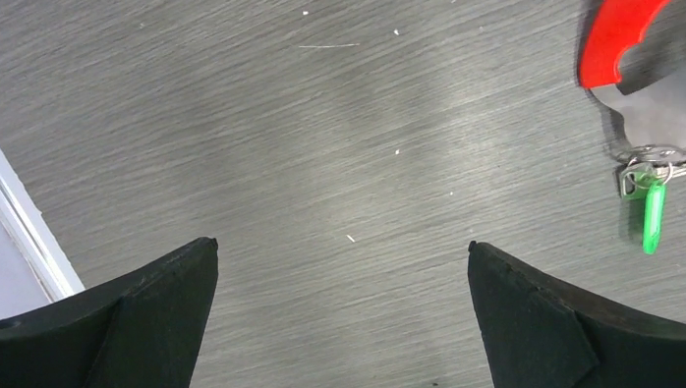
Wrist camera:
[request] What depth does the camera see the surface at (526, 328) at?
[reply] It's roughly 10.0 centimeters from the lens.
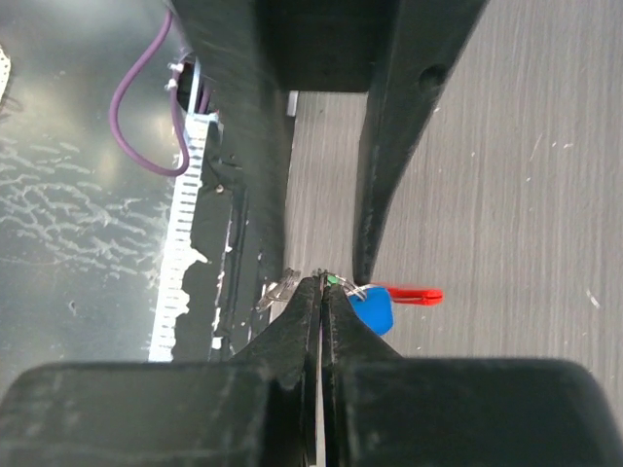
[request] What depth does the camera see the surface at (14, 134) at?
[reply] It's roughly 50.6 centimeters from the lens.
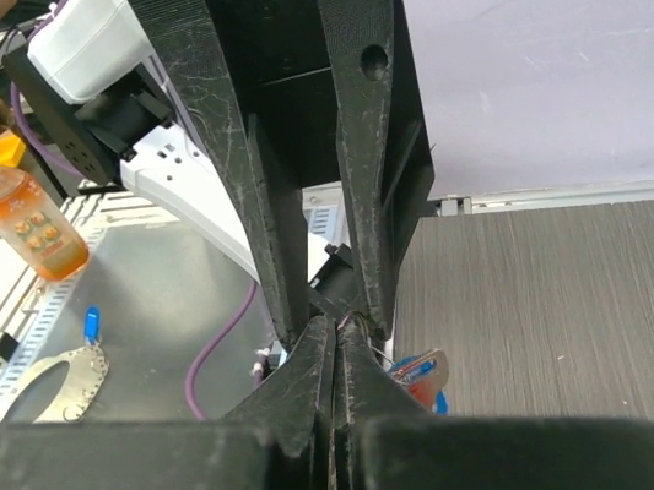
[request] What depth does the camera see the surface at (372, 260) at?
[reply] It's roughly 15.3 centimeters from the lens.
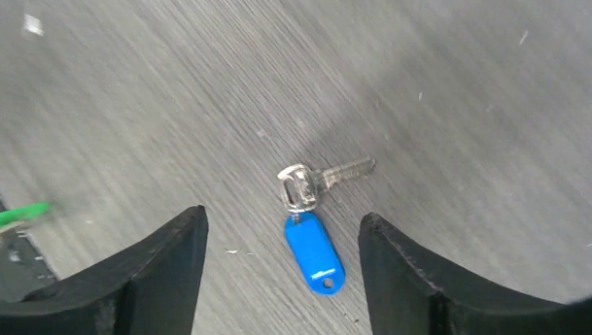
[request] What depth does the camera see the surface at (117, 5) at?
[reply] It's roughly 24.4 centimeters from the lens.
